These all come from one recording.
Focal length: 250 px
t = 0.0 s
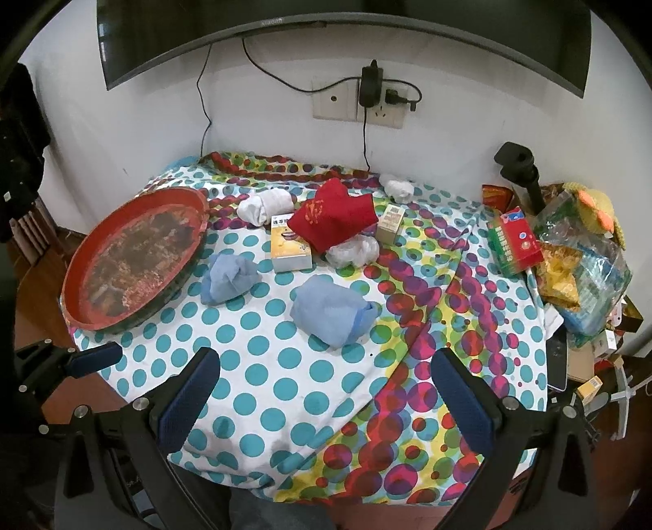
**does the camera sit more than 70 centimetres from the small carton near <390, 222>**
no

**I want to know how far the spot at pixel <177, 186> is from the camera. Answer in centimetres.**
approximately 45.1 centimetres

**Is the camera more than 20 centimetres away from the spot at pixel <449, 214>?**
yes

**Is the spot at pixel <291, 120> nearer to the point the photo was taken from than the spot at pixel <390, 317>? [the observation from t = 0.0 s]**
no

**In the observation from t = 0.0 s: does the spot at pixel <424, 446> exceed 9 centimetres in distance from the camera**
yes

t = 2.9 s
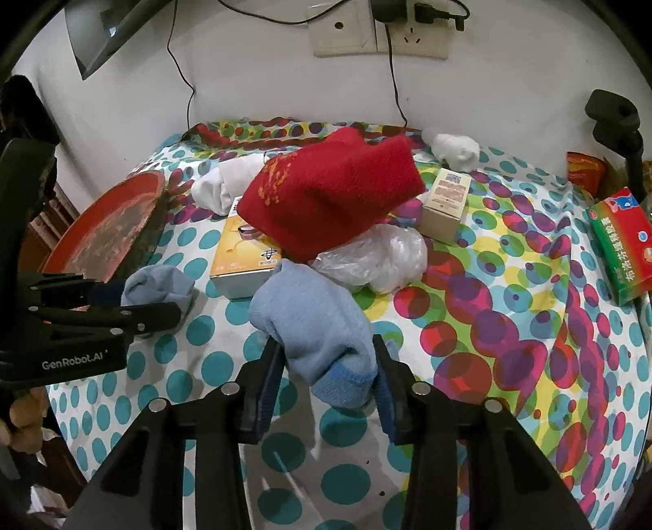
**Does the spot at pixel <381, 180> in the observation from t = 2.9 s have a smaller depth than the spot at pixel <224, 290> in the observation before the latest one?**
yes

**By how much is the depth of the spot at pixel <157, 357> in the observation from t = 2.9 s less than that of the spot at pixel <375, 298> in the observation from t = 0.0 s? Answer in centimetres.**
14.9 centimetres

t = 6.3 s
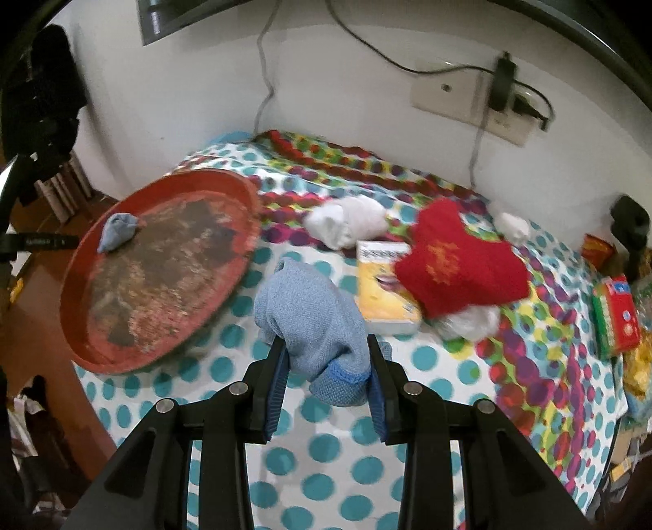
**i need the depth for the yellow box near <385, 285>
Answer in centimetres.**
approximately 21.2 centimetres

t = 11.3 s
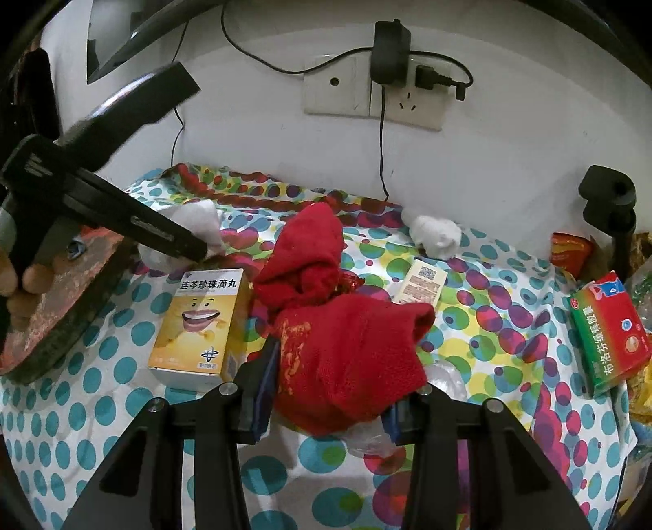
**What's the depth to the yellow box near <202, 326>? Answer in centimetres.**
approximately 13.8 centimetres

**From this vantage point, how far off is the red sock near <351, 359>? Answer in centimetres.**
approximately 8.6 centimetres

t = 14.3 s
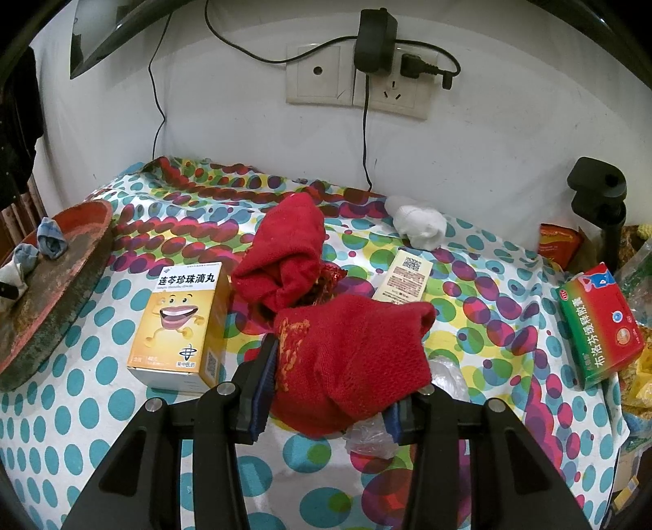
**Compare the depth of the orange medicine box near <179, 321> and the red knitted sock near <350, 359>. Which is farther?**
the orange medicine box

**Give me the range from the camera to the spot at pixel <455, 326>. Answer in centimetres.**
approximately 17.2 centimetres

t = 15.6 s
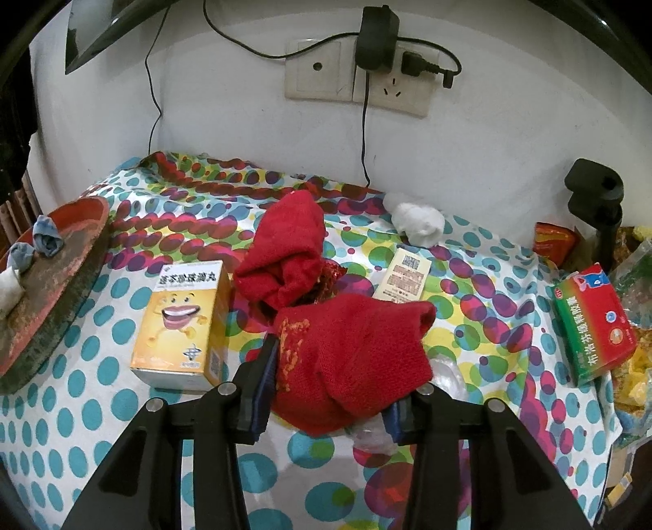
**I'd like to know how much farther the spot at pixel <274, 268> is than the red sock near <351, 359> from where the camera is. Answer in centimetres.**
approximately 6.3 centimetres

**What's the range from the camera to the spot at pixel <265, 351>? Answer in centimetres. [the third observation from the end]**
approximately 9.5 centimetres

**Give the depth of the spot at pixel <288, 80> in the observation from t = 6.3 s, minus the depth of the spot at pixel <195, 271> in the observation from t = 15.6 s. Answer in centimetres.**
17.5 centimetres

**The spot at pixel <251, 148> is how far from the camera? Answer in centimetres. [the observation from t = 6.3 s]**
approximately 39.7 centimetres

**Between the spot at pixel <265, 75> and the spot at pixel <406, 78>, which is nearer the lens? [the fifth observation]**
the spot at pixel <406, 78>

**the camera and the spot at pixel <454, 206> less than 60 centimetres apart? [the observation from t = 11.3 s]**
yes

